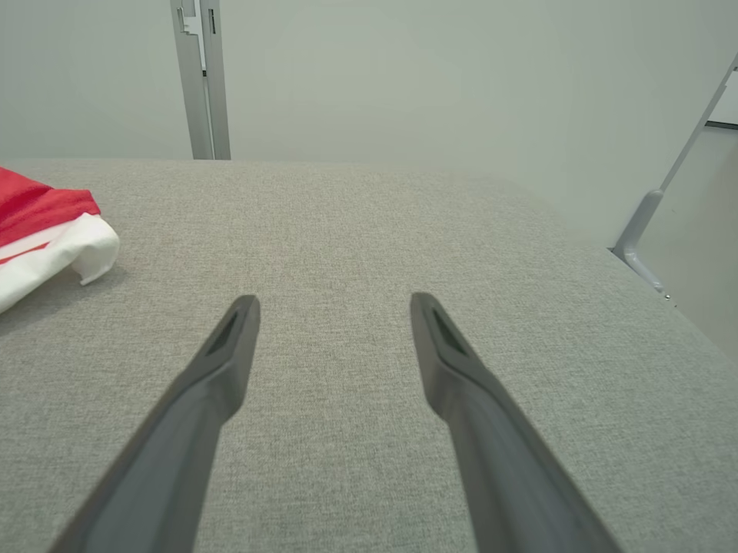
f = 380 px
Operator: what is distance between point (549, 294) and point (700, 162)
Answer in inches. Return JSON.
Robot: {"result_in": 123.8}
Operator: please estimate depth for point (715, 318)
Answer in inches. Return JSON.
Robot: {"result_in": 54.4}
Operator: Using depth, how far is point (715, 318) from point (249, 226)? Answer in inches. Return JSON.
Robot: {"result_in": 65.7}
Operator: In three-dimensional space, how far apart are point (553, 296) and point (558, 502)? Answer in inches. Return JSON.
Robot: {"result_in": 10.6}
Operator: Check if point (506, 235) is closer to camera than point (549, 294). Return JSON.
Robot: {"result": false}
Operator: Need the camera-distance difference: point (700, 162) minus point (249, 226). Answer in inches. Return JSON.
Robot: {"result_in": 91.3}
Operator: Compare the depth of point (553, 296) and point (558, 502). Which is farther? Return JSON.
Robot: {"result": "point (553, 296)"}
